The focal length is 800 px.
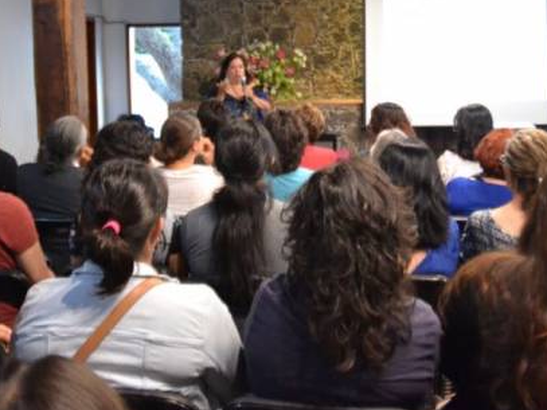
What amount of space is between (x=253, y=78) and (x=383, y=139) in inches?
163

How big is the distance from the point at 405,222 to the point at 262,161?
2.94 ft

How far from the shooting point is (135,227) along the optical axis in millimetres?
1861

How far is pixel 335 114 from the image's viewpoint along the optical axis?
8244 millimetres

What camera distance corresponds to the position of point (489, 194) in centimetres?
304

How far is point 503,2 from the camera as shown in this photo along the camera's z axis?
311 inches

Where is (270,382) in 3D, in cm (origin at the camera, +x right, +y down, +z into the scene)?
(-1, 36, 165)

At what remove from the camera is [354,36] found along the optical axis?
861cm

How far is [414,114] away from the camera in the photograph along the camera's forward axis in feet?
26.9

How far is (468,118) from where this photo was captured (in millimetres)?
3917

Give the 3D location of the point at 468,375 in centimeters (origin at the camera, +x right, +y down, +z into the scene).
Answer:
(43, 38, 179)

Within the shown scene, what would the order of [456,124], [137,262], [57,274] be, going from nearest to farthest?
[137,262] → [57,274] → [456,124]

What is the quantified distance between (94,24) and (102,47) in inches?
13.3

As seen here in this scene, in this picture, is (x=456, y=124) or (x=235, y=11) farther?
(x=235, y=11)

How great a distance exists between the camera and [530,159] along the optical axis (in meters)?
2.49

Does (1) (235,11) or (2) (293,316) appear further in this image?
(1) (235,11)

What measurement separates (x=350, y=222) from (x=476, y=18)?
6935 mm

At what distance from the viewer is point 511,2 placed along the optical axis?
25.8 feet

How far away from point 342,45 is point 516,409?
24.2 ft

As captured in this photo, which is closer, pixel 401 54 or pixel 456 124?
pixel 456 124

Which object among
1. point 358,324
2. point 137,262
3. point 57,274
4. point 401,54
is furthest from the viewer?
point 401,54

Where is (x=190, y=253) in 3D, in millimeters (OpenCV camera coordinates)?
(-260, 150, 2517)

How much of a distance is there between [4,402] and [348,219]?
0.94 m
